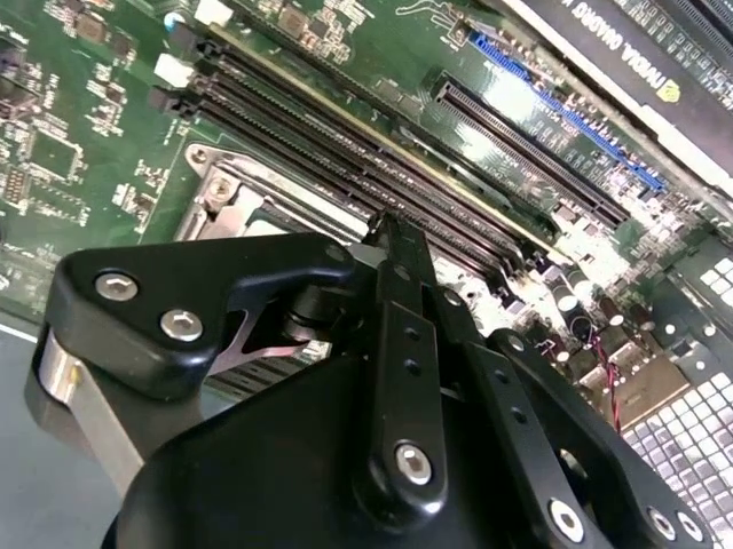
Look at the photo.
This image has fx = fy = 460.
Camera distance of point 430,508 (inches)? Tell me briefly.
In camera coordinates, point 430,508 has a depth of 2.4 in.
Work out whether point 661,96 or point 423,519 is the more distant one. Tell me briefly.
For point 661,96 versus point 423,519, the deeper object is point 661,96.
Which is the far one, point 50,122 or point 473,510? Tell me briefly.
Between point 50,122 and point 473,510, the more distant from the lens is point 50,122.
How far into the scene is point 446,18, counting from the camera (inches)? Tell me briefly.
Relative to the camera, point 446,18 sits at a depth of 5.6 in.
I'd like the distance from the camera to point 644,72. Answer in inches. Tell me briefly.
Along the camera's viewing axis, point 644,72 is 3.4 in out.
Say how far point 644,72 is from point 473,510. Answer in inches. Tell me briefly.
Measured point to point, point 644,72 and point 473,510 are 3.4 in apart.
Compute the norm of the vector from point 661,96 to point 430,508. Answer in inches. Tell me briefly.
The distance from point 661,96 to point 430,508 is 3.4 in.
